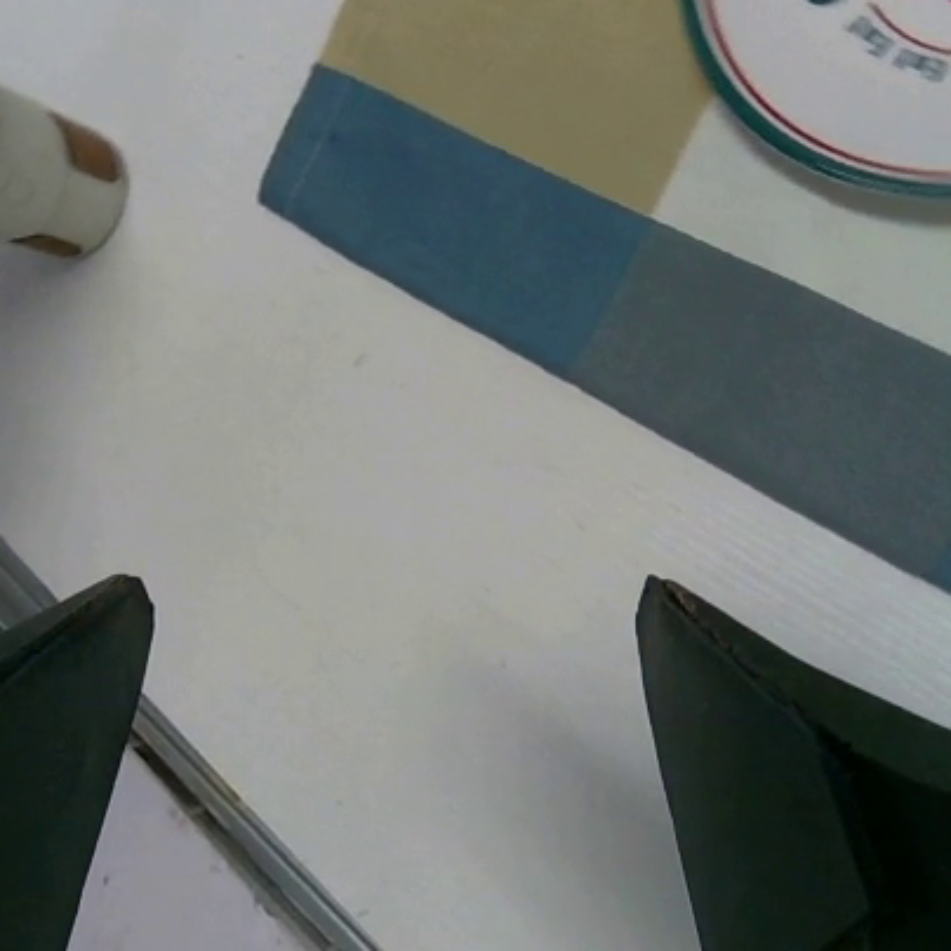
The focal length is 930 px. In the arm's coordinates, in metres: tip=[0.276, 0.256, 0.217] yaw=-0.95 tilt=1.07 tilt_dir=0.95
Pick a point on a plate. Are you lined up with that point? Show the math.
Plate: at (926, 55)
Spot straight below the gripper: (709, 589)
Offset right in the picture ≈ 0.075 m
Offset up in the picture ≈ 0.170 m
Picture right, in the arm's axes = (cos(yaw), sin(yaw)) = (cos(-0.95), sin(-0.95)) = (0.582, -0.813)
Picture up, in the arm's axes = (-sin(yaw), cos(yaw)) = (0.813, 0.582)
Move = offset right * picture right + offset up * picture up = 0.075 * (0.582, -0.813) + 0.170 * (0.813, 0.582) = (0.182, 0.038) m
Target = tip + move = (0.276, 0.256) + (0.182, 0.038) = (0.458, 0.294) m
Distance to move = sqrt(0.182^2 + 0.038^2) = 0.186 m
Lined up (within 0.02 m)? 0.186 >= 0.02, so no
